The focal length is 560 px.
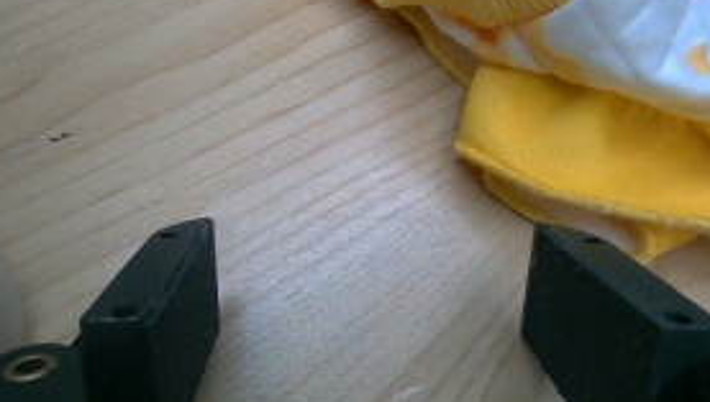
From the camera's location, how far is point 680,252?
0.126 m

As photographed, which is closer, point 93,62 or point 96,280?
point 96,280

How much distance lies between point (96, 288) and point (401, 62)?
3.61 inches

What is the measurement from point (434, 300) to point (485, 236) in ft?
0.063

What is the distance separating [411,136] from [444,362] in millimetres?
53

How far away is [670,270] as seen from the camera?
123mm

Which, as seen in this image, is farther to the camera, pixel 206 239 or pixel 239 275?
pixel 239 275

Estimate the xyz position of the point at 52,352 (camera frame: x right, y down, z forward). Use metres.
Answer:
(-0.036, 0.018, 0.063)

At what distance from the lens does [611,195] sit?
0.116 metres

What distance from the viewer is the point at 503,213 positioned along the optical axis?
125 mm

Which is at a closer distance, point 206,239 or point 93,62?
point 206,239

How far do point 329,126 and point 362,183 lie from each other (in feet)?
0.058

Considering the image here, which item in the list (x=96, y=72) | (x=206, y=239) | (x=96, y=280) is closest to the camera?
(x=206, y=239)

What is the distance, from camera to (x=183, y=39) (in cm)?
14.7

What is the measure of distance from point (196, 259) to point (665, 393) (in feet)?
0.211

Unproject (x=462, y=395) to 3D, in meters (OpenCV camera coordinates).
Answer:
(0.020, 0.037, 0.105)

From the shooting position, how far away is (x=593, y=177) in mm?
118

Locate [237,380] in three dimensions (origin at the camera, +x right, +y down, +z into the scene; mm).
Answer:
(-22, 34, 103)

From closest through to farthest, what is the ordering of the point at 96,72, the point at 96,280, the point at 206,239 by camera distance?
the point at 206,239 → the point at 96,280 → the point at 96,72

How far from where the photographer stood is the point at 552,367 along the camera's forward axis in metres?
0.093

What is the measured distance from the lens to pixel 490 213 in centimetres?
12.5

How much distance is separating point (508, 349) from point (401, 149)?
50mm

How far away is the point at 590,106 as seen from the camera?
0.121 metres
